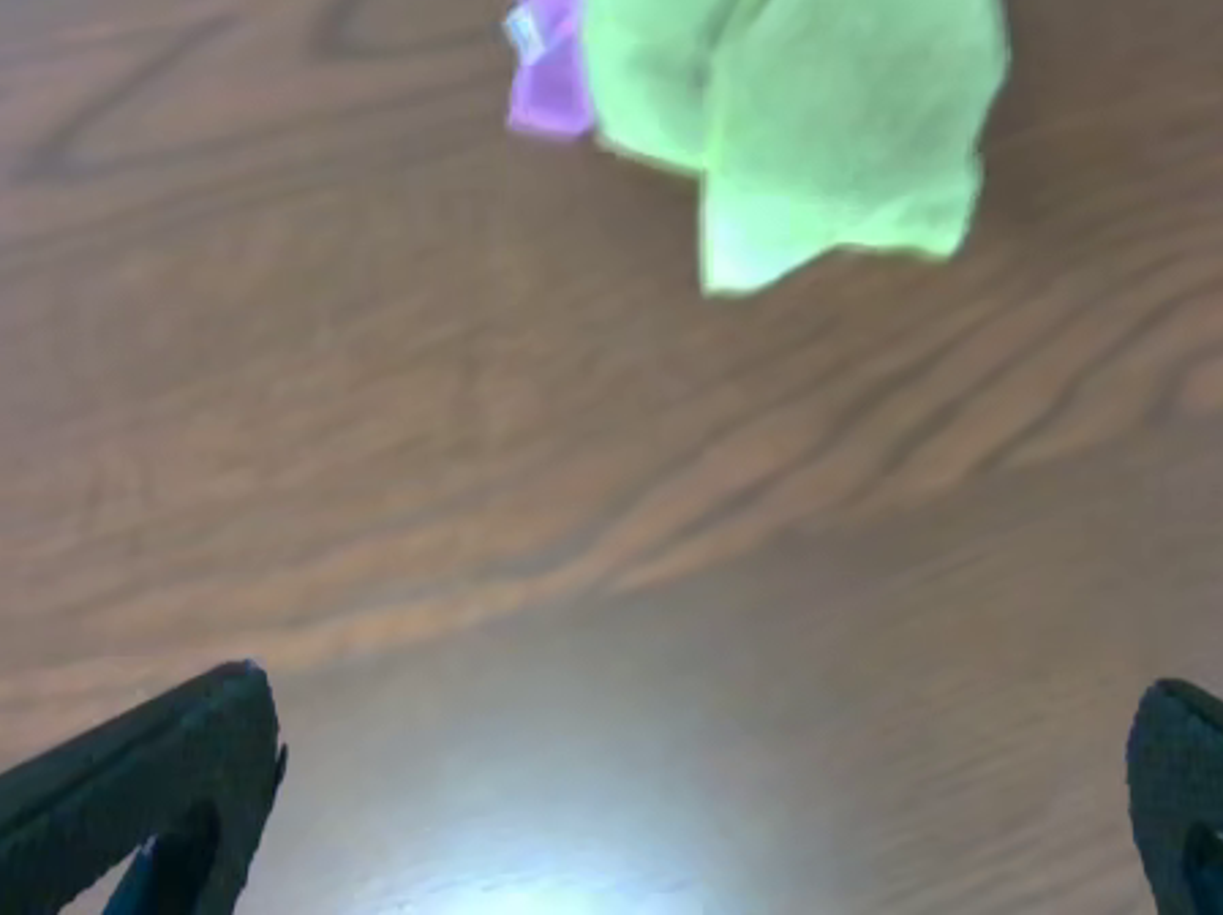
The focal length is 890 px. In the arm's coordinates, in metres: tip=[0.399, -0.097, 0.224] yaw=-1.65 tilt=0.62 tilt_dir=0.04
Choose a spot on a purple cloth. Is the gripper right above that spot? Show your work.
Purple cloth: at (548, 96)
Spot straight below the gripper: (749, 637)
Error right in the picture ≈ -0.079 m
Error up in the picture ≈ 0.209 m
Picture right, in the arm's axes = (cos(yaw), sin(yaw)) = (cos(-1.65), sin(-1.65)) = (-0.079, -0.997)
Picture up, in the arm's axes = (-sin(yaw), cos(yaw)) = (0.997, -0.079)
Move = error right × picture right + error up × picture up = -0.079 × (-0.079, -0.997) + 0.209 × (0.997, -0.079) = (0.215, 0.062) m
Target = tip + move = (0.399, -0.097) + (0.215, 0.062) = (0.614, -0.035) m
Distance to move = √(0.215² + 0.062²) = 0.224 m
Lined up (within 0.02 m)? 0.224 ≥ 0.02, so no
